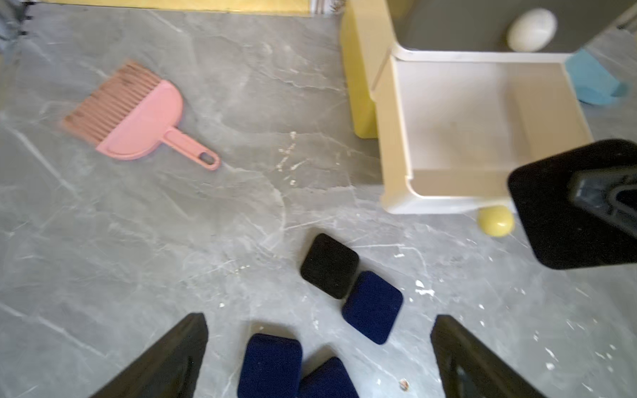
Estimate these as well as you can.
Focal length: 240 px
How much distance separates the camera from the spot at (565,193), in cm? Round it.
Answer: 13 centimeters
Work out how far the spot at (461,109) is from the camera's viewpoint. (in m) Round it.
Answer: 0.29 meters
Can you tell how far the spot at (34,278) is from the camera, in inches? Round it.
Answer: 10 inches
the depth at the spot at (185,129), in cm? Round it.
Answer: 32 centimeters
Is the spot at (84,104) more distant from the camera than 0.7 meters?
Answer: No
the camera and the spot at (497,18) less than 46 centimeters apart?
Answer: Yes
